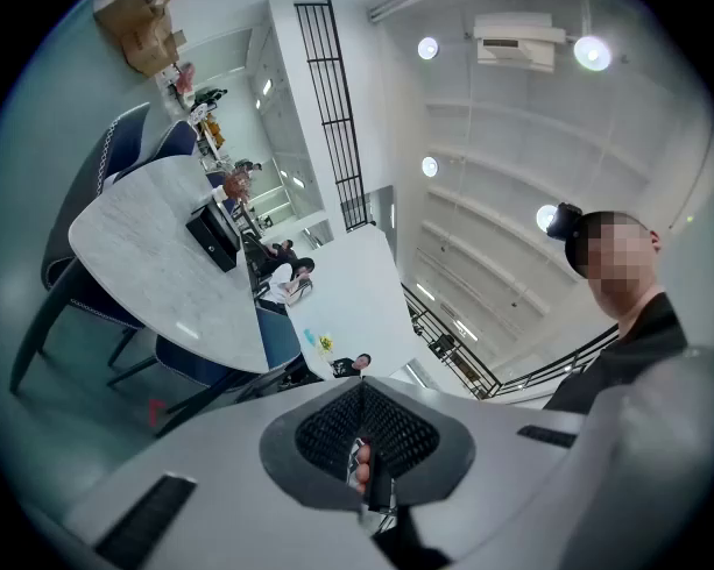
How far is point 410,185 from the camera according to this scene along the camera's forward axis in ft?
16.649

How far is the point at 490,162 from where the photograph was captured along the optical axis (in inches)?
121.64

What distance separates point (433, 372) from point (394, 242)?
4751mm

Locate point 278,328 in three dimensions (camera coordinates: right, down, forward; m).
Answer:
(-0.426, 0.237, 0.898)

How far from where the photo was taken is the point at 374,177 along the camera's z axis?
4483 millimetres

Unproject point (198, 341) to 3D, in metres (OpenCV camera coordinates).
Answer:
(-0.342, 0.120, 0.294)

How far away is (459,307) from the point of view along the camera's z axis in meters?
6.665

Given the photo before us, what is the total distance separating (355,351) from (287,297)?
176.5cm

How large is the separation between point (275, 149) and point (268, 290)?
215.40 inches

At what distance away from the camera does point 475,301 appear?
575.3 centimetres

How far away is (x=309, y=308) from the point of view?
3.616 meters

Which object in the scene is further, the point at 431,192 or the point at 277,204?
the point at 277,204

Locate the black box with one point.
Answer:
(213,236)

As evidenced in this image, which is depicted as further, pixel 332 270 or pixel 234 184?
pixel 332 270

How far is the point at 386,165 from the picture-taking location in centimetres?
435.1

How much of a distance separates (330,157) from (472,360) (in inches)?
279.35

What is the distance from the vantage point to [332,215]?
470.2 cm

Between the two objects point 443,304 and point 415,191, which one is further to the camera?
point 443,304
